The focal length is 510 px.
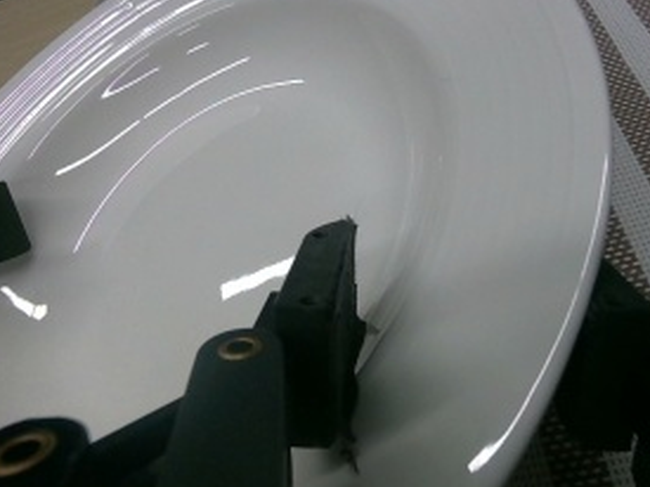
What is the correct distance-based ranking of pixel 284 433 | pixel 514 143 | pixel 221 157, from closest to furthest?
1. pixel 284 433
2. pixel 514 143
3. pixel 221 157

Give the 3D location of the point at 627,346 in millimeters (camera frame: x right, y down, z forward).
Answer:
(42, 14, 67)

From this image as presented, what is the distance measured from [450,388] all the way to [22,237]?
0.146 m

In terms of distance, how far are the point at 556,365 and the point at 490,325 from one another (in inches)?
0.42

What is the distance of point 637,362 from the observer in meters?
0.067

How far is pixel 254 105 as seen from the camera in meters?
0.174

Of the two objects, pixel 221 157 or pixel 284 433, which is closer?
pixel 284 433

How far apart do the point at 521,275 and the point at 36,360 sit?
0.145 meters

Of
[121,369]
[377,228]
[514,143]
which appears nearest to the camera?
[514,143]

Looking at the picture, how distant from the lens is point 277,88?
17.1 cm

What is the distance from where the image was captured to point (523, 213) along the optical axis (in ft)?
0.247

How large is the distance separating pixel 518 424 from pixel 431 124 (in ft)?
0.205

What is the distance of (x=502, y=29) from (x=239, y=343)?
0.240 ft

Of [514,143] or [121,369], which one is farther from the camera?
[121,369]

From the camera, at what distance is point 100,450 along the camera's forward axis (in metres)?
0.066

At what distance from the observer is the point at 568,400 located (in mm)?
71

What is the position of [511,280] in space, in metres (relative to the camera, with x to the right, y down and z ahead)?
(0.027, 0.005, 0.072)

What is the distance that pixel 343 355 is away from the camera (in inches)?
3.01

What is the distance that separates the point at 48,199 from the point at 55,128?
0.025m

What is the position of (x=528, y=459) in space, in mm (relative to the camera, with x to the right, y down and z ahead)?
(43, 46, 105)

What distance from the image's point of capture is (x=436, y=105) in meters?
0.099

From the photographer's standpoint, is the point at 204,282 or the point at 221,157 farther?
the point at 221,157

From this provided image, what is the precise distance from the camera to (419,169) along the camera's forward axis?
108 millimetres
